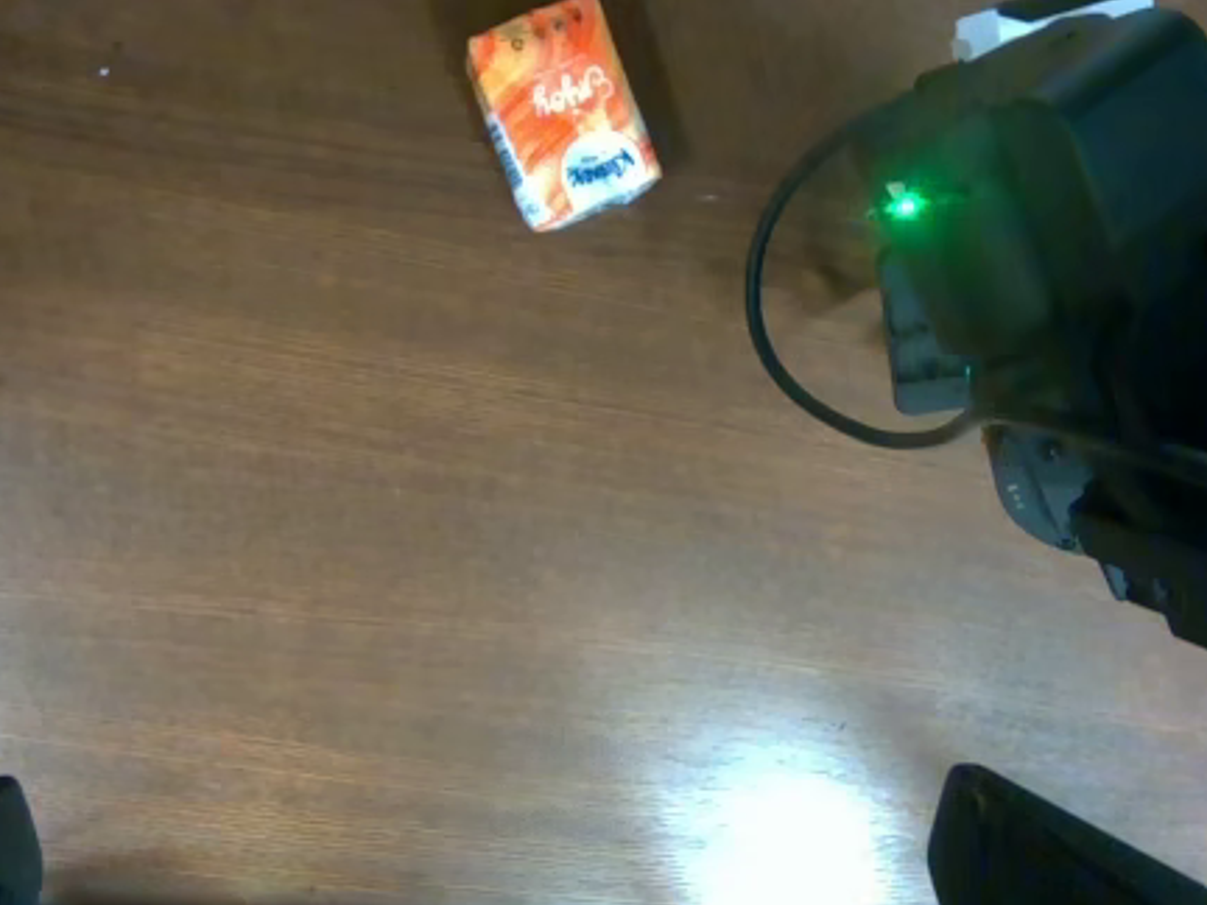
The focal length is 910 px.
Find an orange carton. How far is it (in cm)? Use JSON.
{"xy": [549, 76], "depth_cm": 34.0}
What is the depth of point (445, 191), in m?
0.37
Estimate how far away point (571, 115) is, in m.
0.34
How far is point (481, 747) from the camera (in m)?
0.40
